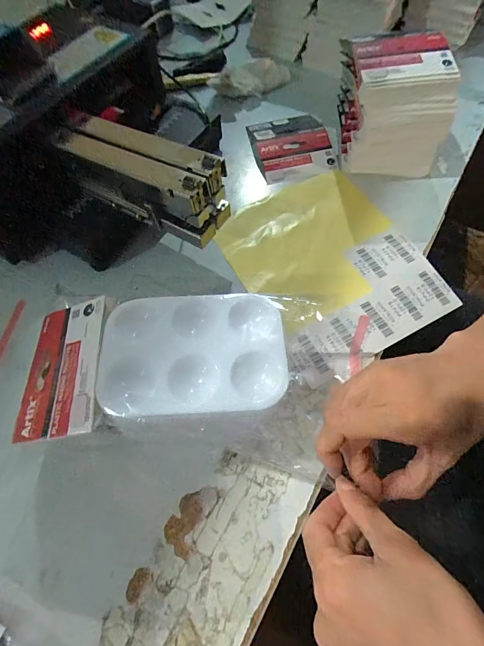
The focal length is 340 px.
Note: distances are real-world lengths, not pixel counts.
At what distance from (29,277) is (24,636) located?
0.33 meters

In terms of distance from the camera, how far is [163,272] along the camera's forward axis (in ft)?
1.29

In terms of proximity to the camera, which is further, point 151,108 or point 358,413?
point 151,108

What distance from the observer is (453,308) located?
364mm

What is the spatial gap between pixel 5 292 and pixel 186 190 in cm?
25.4

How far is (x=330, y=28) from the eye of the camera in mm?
526

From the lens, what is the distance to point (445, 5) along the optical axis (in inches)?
19.94

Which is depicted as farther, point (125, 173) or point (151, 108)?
point (151, 108)

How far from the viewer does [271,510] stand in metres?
0.28

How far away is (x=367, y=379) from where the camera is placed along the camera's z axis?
22.3cm

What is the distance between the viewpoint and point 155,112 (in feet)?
1.51

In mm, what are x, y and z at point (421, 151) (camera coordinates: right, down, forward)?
(219, -210, 411)

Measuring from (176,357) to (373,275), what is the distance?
257 millimetres

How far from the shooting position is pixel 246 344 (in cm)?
23.0

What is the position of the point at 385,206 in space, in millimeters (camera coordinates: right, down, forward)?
(201, -163, 471)

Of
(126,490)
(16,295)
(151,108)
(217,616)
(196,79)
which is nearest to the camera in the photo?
(217,616)

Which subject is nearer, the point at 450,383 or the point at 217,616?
the point at 450,383

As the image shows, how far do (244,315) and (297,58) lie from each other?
56.3 centimetres

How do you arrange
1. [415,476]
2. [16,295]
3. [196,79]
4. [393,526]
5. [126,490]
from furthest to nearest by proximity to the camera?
[196,79] > [16,295] > [126,490] > [415,476] > [393,526]

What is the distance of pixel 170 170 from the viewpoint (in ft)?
0.99

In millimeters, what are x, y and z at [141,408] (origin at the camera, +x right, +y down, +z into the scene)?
(-62, 53, 209)

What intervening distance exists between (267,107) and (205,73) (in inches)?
4.73

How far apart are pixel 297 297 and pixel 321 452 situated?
0.19 m
